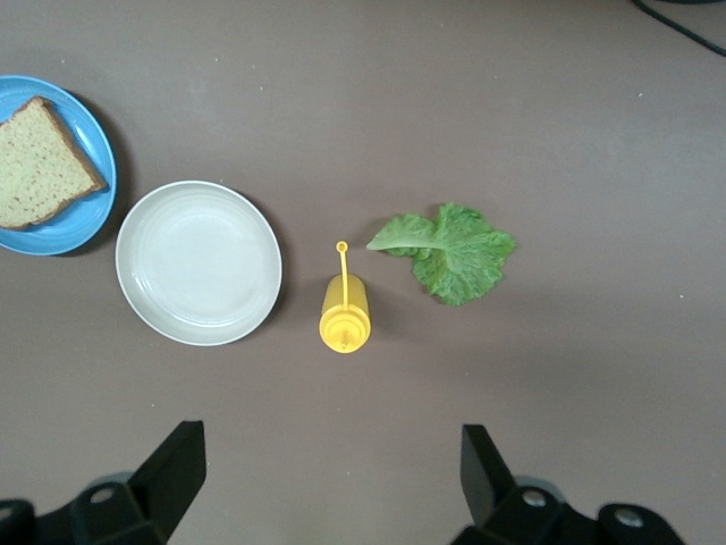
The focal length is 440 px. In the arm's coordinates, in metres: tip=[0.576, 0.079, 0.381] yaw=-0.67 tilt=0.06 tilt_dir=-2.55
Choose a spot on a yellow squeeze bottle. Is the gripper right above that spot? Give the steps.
Yellow squeeze bottle: at (346, 318)
Going straight down, the gripper lands at: (360, 268)
Gap right in the image ≈ -0.009 m
Gap up in the image ≈ -0.022 m
Image right, in the arm's axes = (cos(yaw), sin(yaw)) = (cos(-0.67), sin(-0.67)) = (0.784, -0.621)
Image up, in the arm's axes = (-sin(yaw), cos(yaw)) = (0.621, 0.784)
Move = gap right × image right + gap up × image up = -0.009 × (0.784, -0.621) + (-0.022) × (0.621, 0.784) = (-0.021, -0.012) m
Target = tip + move = (0.576, 0.079) + (-0.021, -0.012) = (0.555, 0.067) m
Distance to move = √((-0.021)² + (-0.012)²) = 0.024 m
Lined up (within 0.02 m)? 0.024 ≥ 0.02, so no
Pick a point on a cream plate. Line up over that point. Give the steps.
Cream plate: at (197, 252)
Going straight down, the gripper lands at: (360, 268)
Gap right in the image ≈ -0.197 m
Gap up in the image ≈ 0.021 m
Image right, in the arm's axes = (cos(yaw), sin(yaw)) = (cos(-0.67), sin(-0.67)) = (0.784, -0.621)
Image up, in the arm's axes = (-sin(yaw), cos(yaw)) = (0.621, 0.784)
Move = gap right × image right + gap up × image up = -0.197 × (0.784, -0.621) + 0.021 × (0.621, 0.784) = (-0.141, 0.139) m
Target = tip + move = (0.576, 0.079) + (-0.141, 0.139) = (0.435, 0.218) m
Distance to move = √((-0.141)² + 0.139²) = 0.198 m
Lined up to begin with (within 0.02 m)? 0.198 ≥ 0.02, so no
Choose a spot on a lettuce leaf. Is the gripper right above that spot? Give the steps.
Lettuce leaf: at (457, 252)
Going straight down, the gripper lands at: (360, 268)
Gap right in the image ≈ 0.116 m
Gap up in the image ≈ 0.020 m
Image right, in the arm's axes = (cos(yaw), sin(yaw)) = (cos(-0.67), sin(-0.67)) = (0.784, -0.621)
Image up, in the arm's axes = (-sin(yaw), cos(yaw)) = (0.621, 0.784)
Move = gap right × image right + gap up × image up = 0.116 × (0.784, -0.621) + 0.020 × (0.621, 0.784) = (0.103, -0.056) m
Target = tip + move = (0.576, 0.079) + (0.103, -0.056) = (0.679, 0.023) m
Distance to move = √(0.103² + (-0.056)²) = 0.117 m
Lined up (within 0.02 m)? 0.117 ≥ 0.02, so no
